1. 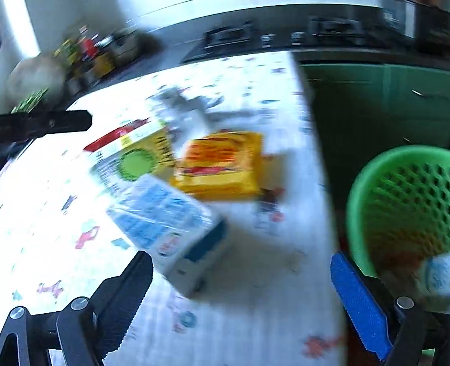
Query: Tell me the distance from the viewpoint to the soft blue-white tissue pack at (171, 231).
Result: 18.0 centimetres
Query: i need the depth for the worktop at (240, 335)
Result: 14.9 centimetres
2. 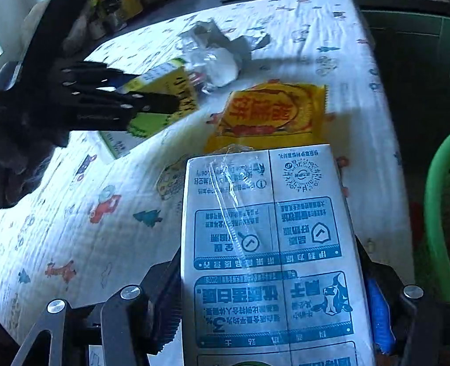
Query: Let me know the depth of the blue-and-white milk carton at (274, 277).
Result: 8.7 centimetres
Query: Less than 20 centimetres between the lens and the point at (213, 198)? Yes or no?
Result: yes
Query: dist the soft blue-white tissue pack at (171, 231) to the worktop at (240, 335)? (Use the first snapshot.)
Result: 9.2 centimetres
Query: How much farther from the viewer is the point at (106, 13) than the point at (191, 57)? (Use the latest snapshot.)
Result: 60.5 centimetres
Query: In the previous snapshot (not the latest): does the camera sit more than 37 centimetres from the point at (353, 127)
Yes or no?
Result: yes
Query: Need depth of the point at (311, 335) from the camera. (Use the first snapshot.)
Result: 13.6 centimetres
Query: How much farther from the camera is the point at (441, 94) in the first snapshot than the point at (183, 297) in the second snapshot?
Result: 50.1 centimetres
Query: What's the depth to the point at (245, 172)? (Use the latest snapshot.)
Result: 11.2 centimetres
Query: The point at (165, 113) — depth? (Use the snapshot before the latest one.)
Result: 32.1 centimetres
